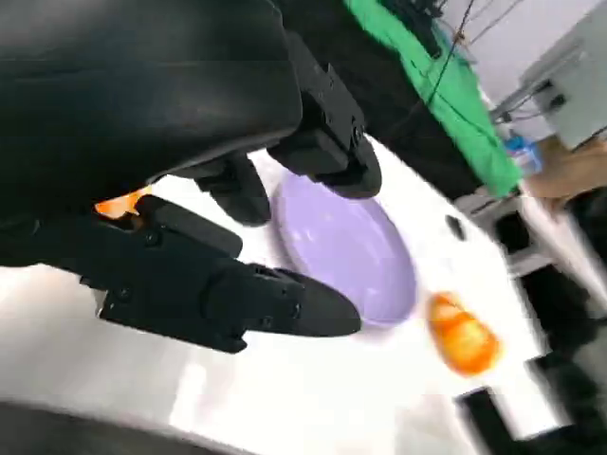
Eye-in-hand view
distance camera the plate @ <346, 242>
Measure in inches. 16.8 inches
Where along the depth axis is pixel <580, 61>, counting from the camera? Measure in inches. 47.5 inches
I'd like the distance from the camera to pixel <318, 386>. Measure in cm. 29.6 centimeters
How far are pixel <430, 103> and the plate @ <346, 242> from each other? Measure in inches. 20.8 inches
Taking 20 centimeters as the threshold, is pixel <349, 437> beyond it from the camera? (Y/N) Y
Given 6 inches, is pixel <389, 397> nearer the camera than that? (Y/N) N
